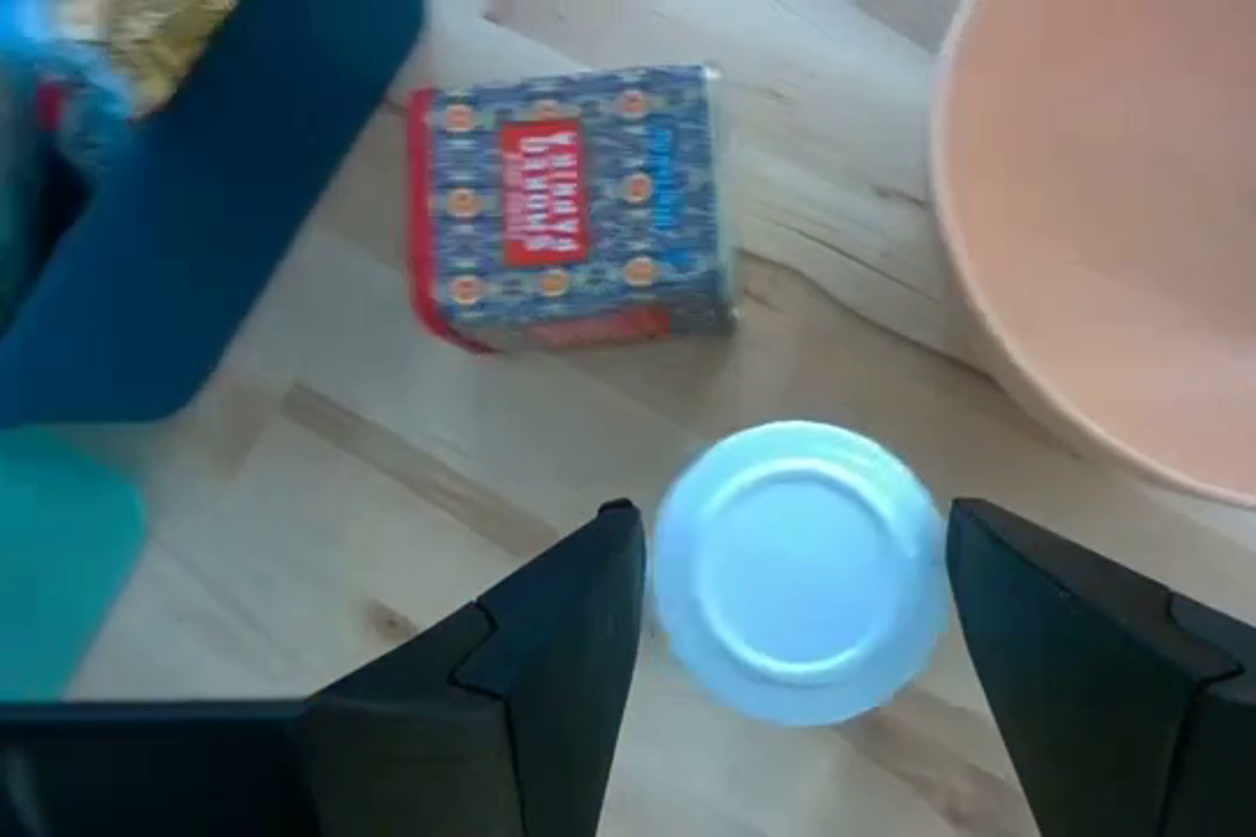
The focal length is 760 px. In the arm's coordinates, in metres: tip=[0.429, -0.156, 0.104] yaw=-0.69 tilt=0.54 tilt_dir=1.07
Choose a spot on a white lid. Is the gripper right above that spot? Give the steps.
White lid: pixel (798, 570)
Spot straight below the gripper: (811, 544)
Error right in the image ≈ -0.002 m
Error up in the image ≈ -0.004 m
Image right, in the arm's axes = (cos(yaw), sin(yaw)) = (cos(-0.69), sin(-0.69)) = (0.771, -0.637)
Image up, in the arm's axes = (-sin(yaw), cos(yaw)) = (0.637, 0.771)
Move = error right × image right + error up × image up = -0.002 × (0.771, -0.637) + (-0.004) × (0.637, 0.771) = (-0.004, -0.002) m
Target = tip + move = (0.429, -0.156) + (-0.004, -0.002) = (0.425, -0.158) m
Distance to move = √((-0.004)² + (-0.002)²) = 0.004 m
Lined up (within 0.02 m)? 0.004 < 0.02, so yes
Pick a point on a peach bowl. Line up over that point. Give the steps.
Peach bowl: pixel (1231, 233)
Spot straight below the gripper: (811, 544)
Error right in the image ≈ 0.116 m
Error up in the image ≈ 0.085 m
Image right, in the arm's axes = (cos(yaw), sin(yaw)) = (cos(-0.69), sin(-0.69)) = (0.771, -0.637)
Image up, in the arm's axes = (-sin(yaw), cos(yaw)) = (0.637, 0.771)
Move = error right × image right + error up × image up = 0.116 × (0.771, -0.637) + 0.085 × (0.637, 0.771) = (0.144, -0.008) m
Target = tip + move = (0.429, -0.156) + (0.144, -0.008) = (0.573, -0.164) m
Distance to move = √(0.144² + (-0.008)²) = 0.144 m
Lined up already (within 0.02 m)? 0.144 ≥ 0.02, so no
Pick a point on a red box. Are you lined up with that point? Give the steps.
Red box: pixel (571, 208)
Spot straight below the gripper: (811, 544)
Error right in the image ≈ -0.060 m
Error up in the image ≈ 0.083 m
Image right, in the arm's axes = (cos(yaw), sin(yaw)) = (cos(-0.69), sin(-0.69)) = (0.771, -0.637)
Image up, in the arm's axes = (-sin(yaw), cos(yaw)) = (0.637, 0.771)
Move = error right × image right + error up × image up = -0.060 × (0.771, -0.637) + 0.083 × (0.637, 0.771) = (0.007, 0.102) m
Target = tip + move = (0.429, -0.156) + (0.007, 0.102) = (0.436, -0.054) m
Distance to move = √(0.007² + 0.102²) = 0.102 m
Lined up (within 0.02 m)? 0.102 ≥ 0.02, so no
